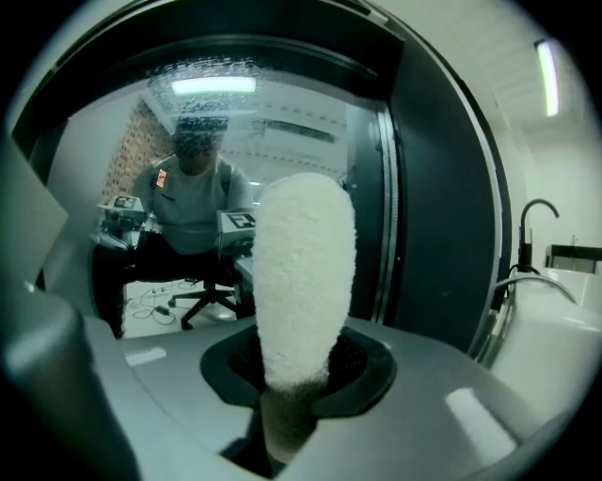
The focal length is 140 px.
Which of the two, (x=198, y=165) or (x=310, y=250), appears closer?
(x=310, y=250)

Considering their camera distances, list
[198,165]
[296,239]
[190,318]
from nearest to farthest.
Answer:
[296,239]
[198,165]
[190,318]

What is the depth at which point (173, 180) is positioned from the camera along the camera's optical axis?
1.170 feet

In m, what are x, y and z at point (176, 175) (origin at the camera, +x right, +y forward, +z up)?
(-0.406, 0.354, 0.206)

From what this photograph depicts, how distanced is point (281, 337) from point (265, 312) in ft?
0.04

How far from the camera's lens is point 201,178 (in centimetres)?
39.2

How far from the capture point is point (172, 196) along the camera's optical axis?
1.209 ft

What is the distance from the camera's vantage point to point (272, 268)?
2.28 inches

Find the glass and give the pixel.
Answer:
(235, 141)

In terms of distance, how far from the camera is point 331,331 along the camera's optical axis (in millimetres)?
62

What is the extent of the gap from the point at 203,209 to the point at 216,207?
46mm

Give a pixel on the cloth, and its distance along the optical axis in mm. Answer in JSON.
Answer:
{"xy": [303, 272], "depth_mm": 58}

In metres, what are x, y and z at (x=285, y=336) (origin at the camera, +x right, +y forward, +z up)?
(-0.007, 0.056, -0.044)

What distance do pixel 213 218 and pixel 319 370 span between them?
507 millimetres

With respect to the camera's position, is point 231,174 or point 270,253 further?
point 231,174

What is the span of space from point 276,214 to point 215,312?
839mm

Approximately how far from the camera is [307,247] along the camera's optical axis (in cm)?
5.8

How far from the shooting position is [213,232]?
1.488ft

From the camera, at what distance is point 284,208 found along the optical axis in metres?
0.06
